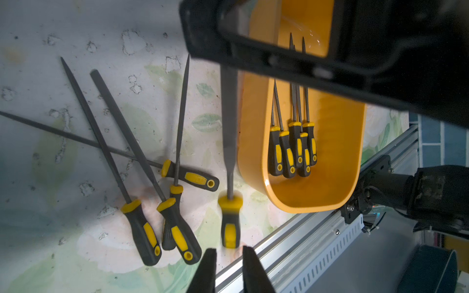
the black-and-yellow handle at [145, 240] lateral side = Left.
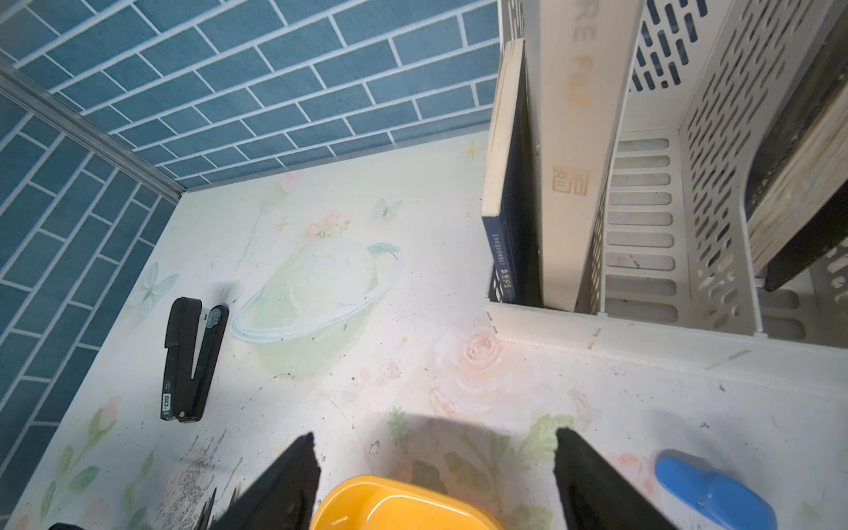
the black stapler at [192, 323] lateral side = Left.
